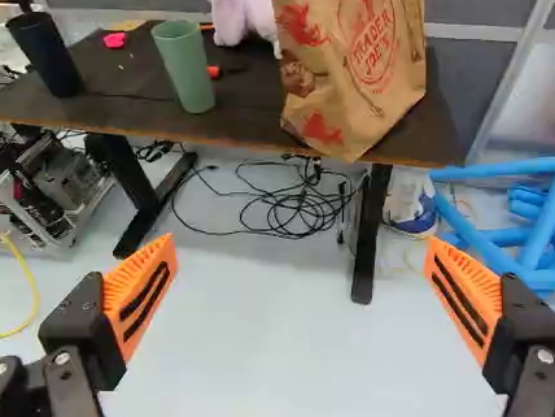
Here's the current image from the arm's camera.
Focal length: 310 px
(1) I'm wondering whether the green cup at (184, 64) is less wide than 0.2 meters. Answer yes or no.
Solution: yes
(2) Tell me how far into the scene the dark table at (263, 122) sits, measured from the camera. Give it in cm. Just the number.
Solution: 63.5
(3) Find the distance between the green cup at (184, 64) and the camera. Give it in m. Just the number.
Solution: 0.581
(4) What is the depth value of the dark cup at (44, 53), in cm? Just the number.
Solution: 65.7
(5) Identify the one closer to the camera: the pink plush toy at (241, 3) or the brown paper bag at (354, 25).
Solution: brown paper bag
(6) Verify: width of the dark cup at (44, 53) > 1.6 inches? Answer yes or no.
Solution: yes
